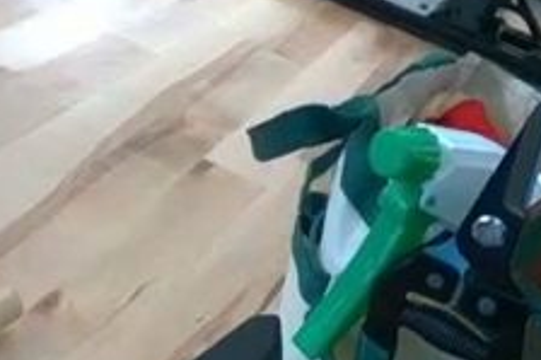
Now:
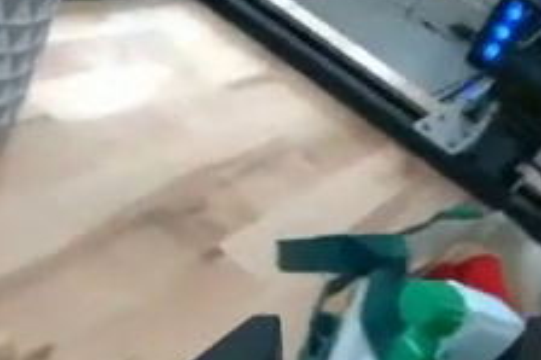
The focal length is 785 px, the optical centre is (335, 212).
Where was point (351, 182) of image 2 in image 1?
[329, 66]
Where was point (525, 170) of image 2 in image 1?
[504, 15]
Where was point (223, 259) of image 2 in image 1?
[212, 170]
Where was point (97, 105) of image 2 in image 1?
[52, 46]
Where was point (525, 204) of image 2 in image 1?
[510, 49]
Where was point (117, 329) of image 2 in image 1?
[120, 261]
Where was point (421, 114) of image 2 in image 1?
out of view
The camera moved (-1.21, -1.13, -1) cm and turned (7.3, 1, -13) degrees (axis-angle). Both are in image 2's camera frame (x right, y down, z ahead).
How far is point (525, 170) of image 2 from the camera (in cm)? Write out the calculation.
Same point in image 1: (504, 15)
Lens distortion: small
Corrected for the turn = (504, 15) rotated by (-7.3, -1, 13) degrees = (514, 158)
Parallax in y = 158 − 170 = -12 px
Pixels from centre = 158 − 212 = -54 px
Depth = (focal length × move down − pixels from centre × move ahead) / parallax = (785 × (-1.13) − (-54) × (-1)) / (-12) = (-887.05 − 54) / (-12) = -941.05 / (-12) = 78.4 cm
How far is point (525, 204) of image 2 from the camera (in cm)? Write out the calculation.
Same point in image 1: (510, 49)
Lens distortion: small
Corrected for the turn = (510, 49) rotated by (-7.3, -1, 13) degrees = (514, 192)
Parallax in y = 192 − 204 = -12 px
Pixels from centre = 192 − 212 = -20 px
Depth = (focal length × move down − pixels from centre × move ahead) / parallax = (785 × (-1.13) − (-20) × (-1)) / (-12) = (-887.05 − 20) / (-12) = -907.05 / (-12) = 75.6 cm
